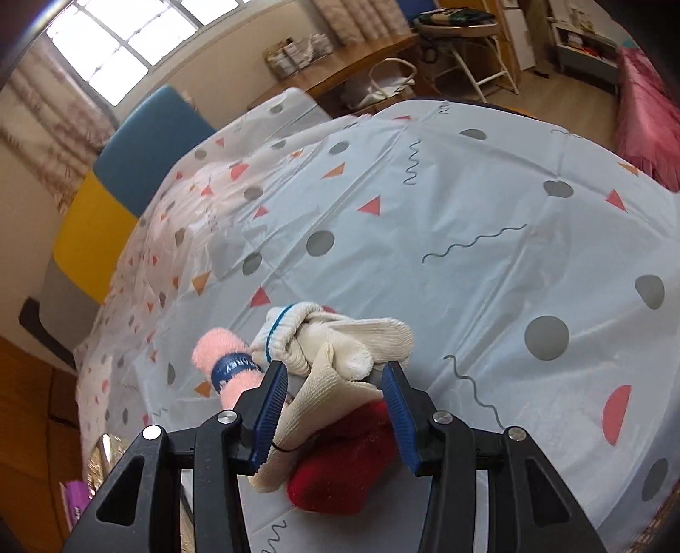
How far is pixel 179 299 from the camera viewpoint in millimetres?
311

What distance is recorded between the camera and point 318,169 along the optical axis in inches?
12.73

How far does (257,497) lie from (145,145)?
0.924 meters

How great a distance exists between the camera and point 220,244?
12.65 inches

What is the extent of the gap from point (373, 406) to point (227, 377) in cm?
11.6

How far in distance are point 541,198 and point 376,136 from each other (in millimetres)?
222

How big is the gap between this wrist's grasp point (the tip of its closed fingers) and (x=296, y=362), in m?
0.042

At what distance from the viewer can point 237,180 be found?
0.383 metres

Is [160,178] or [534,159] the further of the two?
[160,178]

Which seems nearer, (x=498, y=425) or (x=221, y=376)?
(x=498, y=425)

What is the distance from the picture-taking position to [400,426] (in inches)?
3.29

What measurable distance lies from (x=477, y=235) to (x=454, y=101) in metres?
0.255

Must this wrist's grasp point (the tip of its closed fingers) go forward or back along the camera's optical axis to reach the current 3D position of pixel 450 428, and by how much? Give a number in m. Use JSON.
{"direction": "back", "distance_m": 0.061}

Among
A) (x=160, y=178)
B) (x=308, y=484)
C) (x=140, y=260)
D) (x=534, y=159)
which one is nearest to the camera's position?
(x=308, y=484)

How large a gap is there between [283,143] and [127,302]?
1.999 ft

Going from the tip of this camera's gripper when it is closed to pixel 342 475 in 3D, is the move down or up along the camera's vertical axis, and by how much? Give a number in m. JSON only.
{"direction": "down", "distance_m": 0.060}

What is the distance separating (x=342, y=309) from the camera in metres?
0.211

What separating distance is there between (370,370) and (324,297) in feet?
0.312

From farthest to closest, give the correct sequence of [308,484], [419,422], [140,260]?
[140,260] > [308,484] > [419,422]

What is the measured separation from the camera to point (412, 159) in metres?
0.245

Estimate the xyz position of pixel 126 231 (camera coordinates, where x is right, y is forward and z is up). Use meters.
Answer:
(-0.696, 0.655, 0.220)

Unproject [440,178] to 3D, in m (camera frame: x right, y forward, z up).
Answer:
(0.103, 0.217, 0.114)

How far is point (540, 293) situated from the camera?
0.439 feet

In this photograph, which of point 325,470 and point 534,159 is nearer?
point 325,470

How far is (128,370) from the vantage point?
1.254 ft

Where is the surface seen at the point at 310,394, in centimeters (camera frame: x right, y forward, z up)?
(-1.1, 12.1, -4.8)

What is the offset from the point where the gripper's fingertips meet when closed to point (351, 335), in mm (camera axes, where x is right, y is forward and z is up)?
(10, 30, 13)
